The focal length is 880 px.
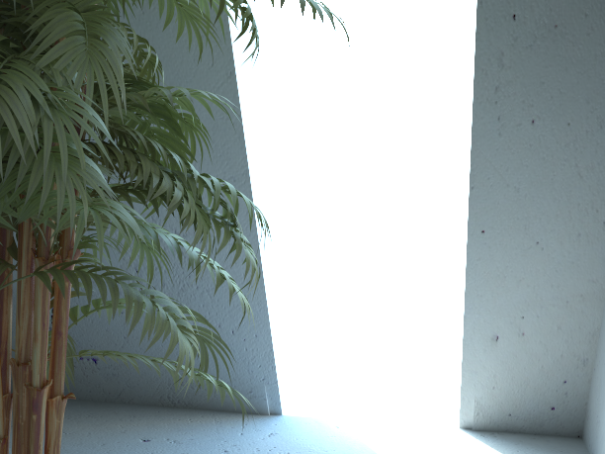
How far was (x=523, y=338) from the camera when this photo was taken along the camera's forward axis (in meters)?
2.90

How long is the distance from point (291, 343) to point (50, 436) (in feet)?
6.49

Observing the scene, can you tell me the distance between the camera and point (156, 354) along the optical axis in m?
3.25

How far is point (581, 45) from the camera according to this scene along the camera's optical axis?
7.35ft

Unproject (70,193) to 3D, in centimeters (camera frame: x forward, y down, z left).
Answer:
(110, -4, 29)

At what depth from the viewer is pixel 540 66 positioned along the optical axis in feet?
7.54

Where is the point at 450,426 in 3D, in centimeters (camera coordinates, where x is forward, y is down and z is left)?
(324, 74, -55)

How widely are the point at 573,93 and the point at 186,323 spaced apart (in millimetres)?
1371

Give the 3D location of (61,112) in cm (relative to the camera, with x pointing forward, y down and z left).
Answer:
(112, -15, 31)

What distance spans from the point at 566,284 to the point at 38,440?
1.79 m

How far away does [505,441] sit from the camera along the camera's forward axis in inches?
120

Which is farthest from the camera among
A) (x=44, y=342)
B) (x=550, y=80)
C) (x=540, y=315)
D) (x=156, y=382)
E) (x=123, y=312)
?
(x=156, y=382)

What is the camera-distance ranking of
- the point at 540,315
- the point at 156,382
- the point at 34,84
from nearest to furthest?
the point at 34,84 < the point at 540,315 < the point at 156,382

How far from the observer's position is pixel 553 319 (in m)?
2.83

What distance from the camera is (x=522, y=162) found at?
2.49 meters

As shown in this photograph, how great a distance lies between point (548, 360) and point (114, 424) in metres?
1.52

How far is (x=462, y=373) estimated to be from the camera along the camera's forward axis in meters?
3.05

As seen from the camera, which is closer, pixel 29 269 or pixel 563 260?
pixel 29 269

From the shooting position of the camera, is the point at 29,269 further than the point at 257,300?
No

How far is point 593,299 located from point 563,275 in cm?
14

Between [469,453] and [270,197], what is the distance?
3.53 ft

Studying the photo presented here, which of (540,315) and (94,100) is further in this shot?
(540,315)

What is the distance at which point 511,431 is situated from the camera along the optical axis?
3187 millimetres
